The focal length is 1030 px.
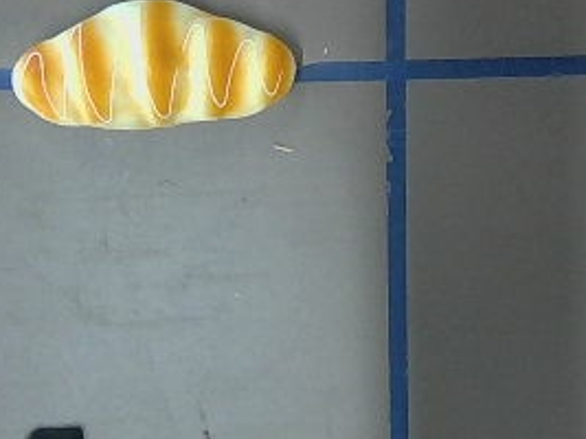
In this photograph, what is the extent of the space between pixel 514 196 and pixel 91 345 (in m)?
0.23

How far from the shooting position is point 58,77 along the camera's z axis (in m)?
0.50

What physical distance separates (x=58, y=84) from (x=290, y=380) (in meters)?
0.19

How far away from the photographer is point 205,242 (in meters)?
0.53

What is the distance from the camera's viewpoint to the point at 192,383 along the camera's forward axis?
546mm

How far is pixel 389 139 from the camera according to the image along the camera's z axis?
51.7 cm

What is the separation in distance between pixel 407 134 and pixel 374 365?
0.12 metres

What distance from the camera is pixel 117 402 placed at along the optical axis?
21.61 inches

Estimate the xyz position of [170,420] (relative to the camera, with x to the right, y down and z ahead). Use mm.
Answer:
(-65, 106, 550)

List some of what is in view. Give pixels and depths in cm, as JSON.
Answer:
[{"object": "toy bread roll", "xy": [154, 66], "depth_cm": 48.7}]

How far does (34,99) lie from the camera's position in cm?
50.1

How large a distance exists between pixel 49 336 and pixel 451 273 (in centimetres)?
21.2

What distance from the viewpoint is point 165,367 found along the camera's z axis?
544 millimetres

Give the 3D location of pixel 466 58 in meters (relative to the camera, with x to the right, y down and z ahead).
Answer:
(0.086, -0.080, 0.508)

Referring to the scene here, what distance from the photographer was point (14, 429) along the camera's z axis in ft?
1.82
